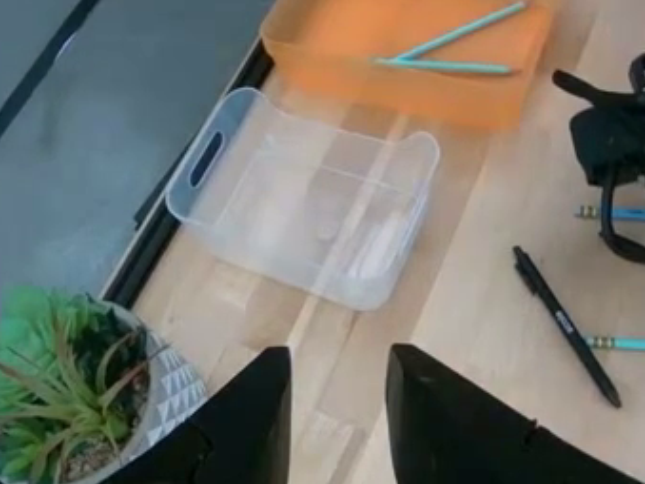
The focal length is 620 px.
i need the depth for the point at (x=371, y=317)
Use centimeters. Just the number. 51.5
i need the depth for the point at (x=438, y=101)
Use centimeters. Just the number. 57.9
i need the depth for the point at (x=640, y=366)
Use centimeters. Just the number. 46.8
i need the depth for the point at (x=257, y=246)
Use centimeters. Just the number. 53.0
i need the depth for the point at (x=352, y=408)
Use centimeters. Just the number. 47.9
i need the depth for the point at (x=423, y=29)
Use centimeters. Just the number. 65.7
